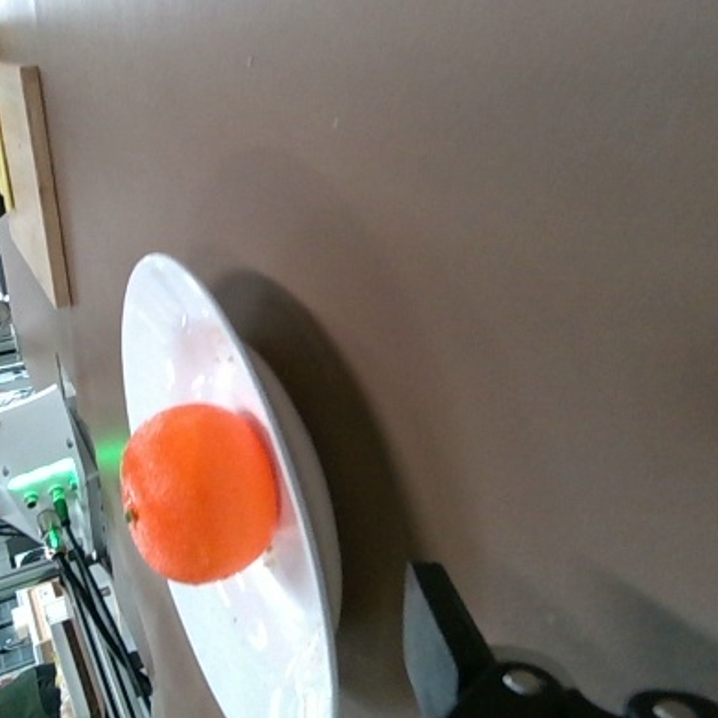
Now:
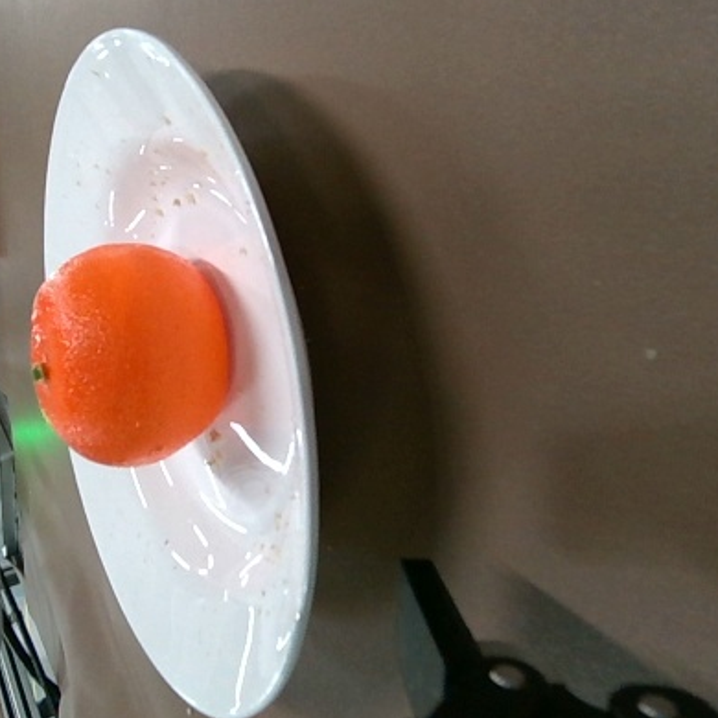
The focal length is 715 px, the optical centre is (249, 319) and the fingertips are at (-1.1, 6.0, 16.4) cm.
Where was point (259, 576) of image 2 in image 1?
[307, 670]
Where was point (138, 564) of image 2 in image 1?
[214, 635]
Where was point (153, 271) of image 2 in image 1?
[212, 435]
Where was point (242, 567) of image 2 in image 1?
[294, 658]
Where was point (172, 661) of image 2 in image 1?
out of view
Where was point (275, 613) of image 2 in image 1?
[320, 705]
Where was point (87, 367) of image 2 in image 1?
[167, 515]
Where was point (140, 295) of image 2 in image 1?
[203, 455]
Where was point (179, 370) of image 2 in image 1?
[237, 514]
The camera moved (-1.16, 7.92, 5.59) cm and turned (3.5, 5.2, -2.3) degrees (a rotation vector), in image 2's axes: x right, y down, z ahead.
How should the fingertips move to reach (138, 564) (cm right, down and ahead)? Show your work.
Same point in image 1: (214, 635)
Lens distortion: small
With the camera's turn undone = (214, 635) rotated by (-3.5, -5.2, 2.3) degrees = (132, 689)
Shift in y = 689 - 564 = 125 px
Pixels from centre = 689 - 319 = 370 px
Depth = (focal length * move down - pixels from centre * move ahead) / shift = (715 * 7.92 - 370 * 5.59) / 125 = (5662.8 - 2068.3) / 125 = 3594.5 / 125 = 28.8 cm
Right of the camera = (x - centre x) * depth / focal length = (138 - 249) * 28.8 / 715 = -4.5 cm
Down from the camera = (y - centre y) * depth / focal length = (564 - 319) * 28.8 / 715 = 9.9 cm
From the fingertips = (right, down, depth) - fingertips = (-4.5, 9.9, 28.8) - (-1.1, 6.0, 16.4) = (-3.4, 3.9, 12.4) cm
Would the fingertips close on that exact spot? no
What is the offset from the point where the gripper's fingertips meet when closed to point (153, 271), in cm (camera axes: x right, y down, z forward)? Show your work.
Same point in image 1: (212, 435)
Lens distortion: small
With the camera's turn undone = (212, 435) rotated by (-3.5, -5.2, 2.3) degrees = (140, 479)
Shift in y = 479 - 271 = 208 px
Pixels from centre = 479 - 319 = 160 px
Depth = (focal length * move down - pixels from centre * move ahead) / shift = (715 * 7.92 - 160 * 5.59) / 208 = (5662.8 - 894.4) / 208 = 4768.4 / 208 = 22.9 cm
Right of the camera = (x - centre x) * depth / focal length = (153 - 249) * 22.9 / 715 = -3.1 cm
Down from the camera = (y - centre y) * depth / focal length = (271 - 319) * 22.9 / 715 = -1.5 cm
From the fingertips = (right, down, depth) - fingertips = (-3.1, -1.5, 22.9) - (-1.1, 6.0, 16.4) = (-2.0, -7.5, 6.5) cm
Would the fingertips close on that exact spot? no
